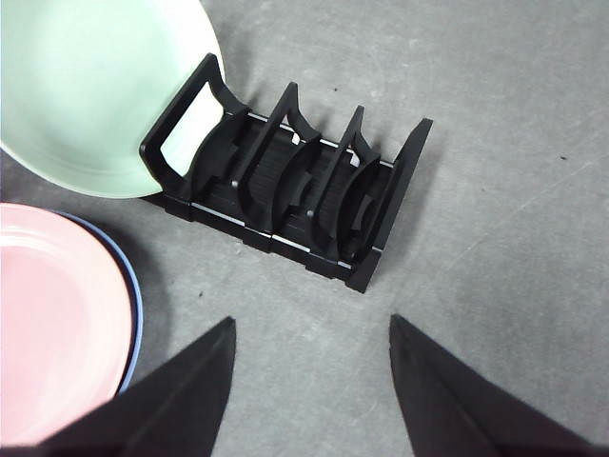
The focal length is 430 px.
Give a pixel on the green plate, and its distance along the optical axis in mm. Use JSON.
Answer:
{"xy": [90, 86], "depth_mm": 321}

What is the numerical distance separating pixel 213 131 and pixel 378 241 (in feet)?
0.583

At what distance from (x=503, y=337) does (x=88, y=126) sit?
0.350 meters

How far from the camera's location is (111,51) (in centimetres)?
33.1

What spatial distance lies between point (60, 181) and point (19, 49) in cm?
9.1

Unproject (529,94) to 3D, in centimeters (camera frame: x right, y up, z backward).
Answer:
(22.1, 13.5, -43.8)

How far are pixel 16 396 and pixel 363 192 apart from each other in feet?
0.948

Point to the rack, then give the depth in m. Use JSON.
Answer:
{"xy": [285, 191], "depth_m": 0.354}

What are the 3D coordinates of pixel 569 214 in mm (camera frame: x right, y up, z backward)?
(225, 11, -378)

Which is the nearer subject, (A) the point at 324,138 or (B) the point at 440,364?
(B) the point at 440,364

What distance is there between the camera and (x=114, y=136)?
334 mm

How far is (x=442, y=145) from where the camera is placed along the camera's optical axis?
40.5 cm

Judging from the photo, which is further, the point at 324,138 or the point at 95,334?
the point at 324,138

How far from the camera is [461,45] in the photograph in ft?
1.530

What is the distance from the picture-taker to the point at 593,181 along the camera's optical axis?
395 mm

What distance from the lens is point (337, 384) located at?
30.7 cm

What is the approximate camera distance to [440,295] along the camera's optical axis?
340 mm

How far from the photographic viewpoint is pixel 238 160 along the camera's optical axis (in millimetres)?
382

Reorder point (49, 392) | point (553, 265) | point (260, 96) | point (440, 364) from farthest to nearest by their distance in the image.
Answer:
point (260, 96)
point (553, 265)
point (49, 392)
point (440, 364)
